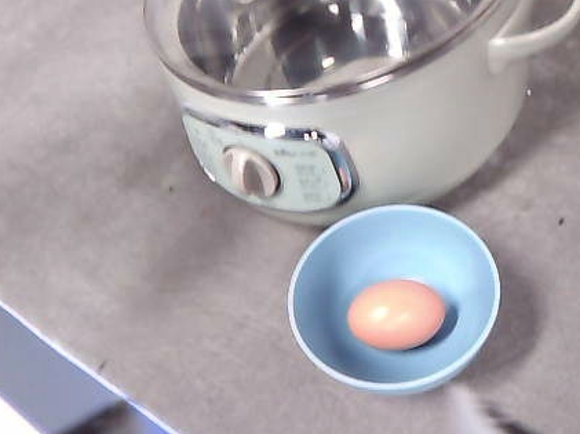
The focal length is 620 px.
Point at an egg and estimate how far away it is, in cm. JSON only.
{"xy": [396, 314], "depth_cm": 36.5}
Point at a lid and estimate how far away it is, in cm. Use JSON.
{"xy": [277, 33], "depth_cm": 47.8}
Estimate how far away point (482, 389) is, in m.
0.37
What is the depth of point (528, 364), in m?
0.37
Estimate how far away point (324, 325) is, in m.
0.39
